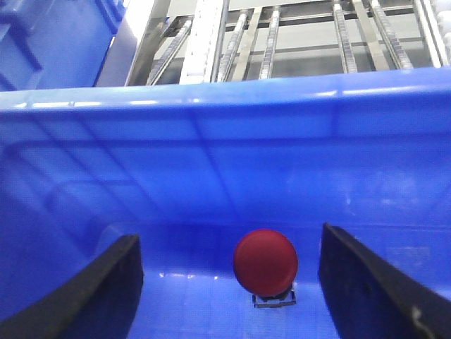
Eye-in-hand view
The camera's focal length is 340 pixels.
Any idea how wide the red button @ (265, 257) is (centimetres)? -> I'd estimate 3.7 centimetres.
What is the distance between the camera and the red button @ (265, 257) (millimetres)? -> It's about 202 millimetres away.
